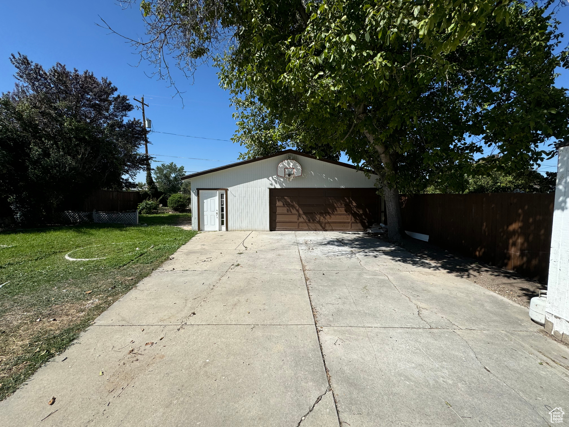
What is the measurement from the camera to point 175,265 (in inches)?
248

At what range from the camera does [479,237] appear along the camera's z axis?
6.80 m

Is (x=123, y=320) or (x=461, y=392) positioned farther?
(x=123, y=320)

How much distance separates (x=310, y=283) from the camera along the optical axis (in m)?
5.02

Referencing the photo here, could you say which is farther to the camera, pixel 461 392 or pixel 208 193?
pixel 208 193

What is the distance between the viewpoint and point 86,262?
21.0 feet

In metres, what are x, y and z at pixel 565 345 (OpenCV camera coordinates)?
(3.19, 1.50, 2.95)

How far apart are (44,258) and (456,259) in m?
11.0

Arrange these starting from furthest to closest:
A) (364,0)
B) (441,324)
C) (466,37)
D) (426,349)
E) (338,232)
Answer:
(338,232) → (364,0) → (466,37) → (441,324) → (426,349)

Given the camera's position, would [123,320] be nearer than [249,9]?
Yes

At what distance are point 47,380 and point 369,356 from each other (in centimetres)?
306

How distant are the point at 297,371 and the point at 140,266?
16.6ft

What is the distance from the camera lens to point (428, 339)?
3070mm

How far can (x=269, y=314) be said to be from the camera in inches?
145

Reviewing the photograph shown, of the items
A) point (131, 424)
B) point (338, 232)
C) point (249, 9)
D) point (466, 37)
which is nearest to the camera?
point (131, 424)

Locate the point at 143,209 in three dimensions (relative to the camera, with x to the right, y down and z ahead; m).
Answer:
(-10.65, -0.30, 19.70)

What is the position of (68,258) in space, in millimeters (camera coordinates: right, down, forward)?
(-5660, 1183, 6820)

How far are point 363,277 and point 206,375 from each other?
3769 mm

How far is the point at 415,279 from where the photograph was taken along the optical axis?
5.31m

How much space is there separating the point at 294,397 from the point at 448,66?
6.62m

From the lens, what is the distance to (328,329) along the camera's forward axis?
3281 millimetres

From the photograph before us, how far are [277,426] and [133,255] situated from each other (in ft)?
21.7

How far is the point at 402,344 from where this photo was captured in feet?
9.68
